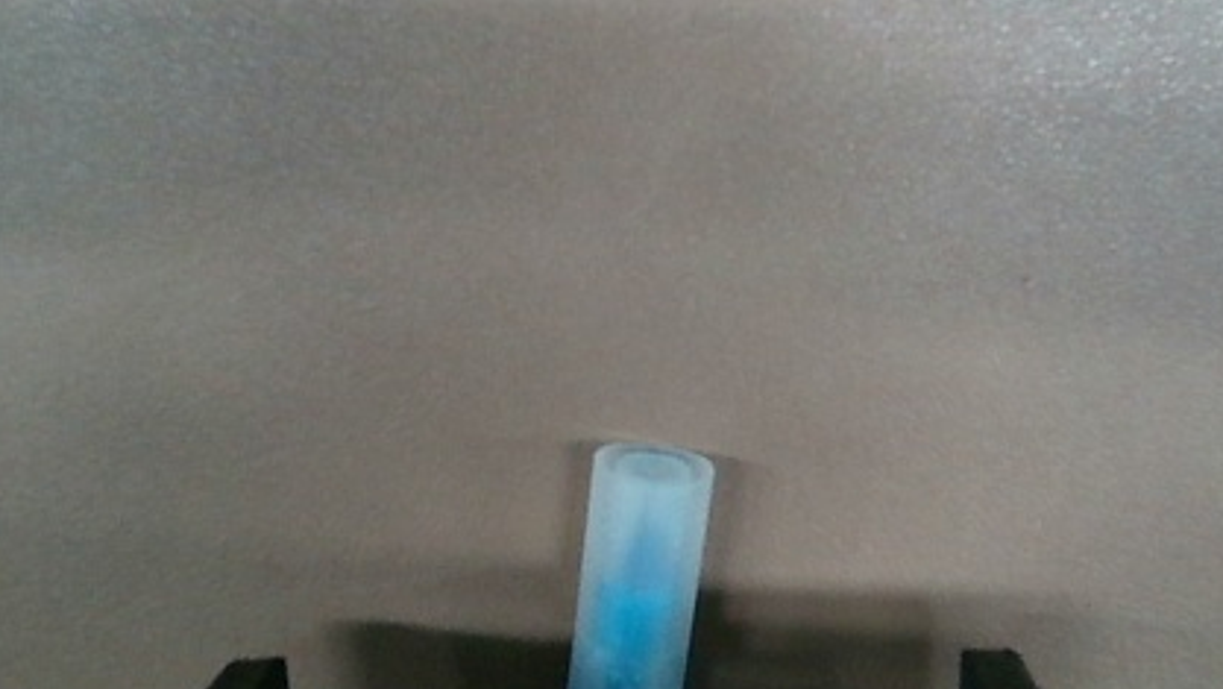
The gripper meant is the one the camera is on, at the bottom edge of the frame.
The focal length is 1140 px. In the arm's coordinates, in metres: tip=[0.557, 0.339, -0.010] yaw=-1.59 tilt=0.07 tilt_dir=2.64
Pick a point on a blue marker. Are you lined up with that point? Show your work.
Blue marker: at (623, 678)
Where the gripper would land: (627, 672)
Offset right in the image ≈ 0.001 m
Offset up in the image ≈ 0.008 m
Image right, in the arm's axes = (cos(yaw), sin(yaw)) = (cos(-1.59), sin(-1.59)) = (-0.019, -1.000)
Image up, in the arm's axes = (-sin(yaw), cos(yaw)) = (1.000, -0.019)
Move = offset right × image right + offset up × image up = 0.001 × (-0.019, -1.000) + 0.008 × (1.000, -0.019) = (0.008, -0.001) m
Target = tip + move = (0.557, 0.339) + (0.008, -0.001) = (0.565, 0.338) m
Length of the move = √(0.008² + (-0.001)²) = 0.008 m
Lined up (within 0.02 m)? 0.008 < 0.02, so yes
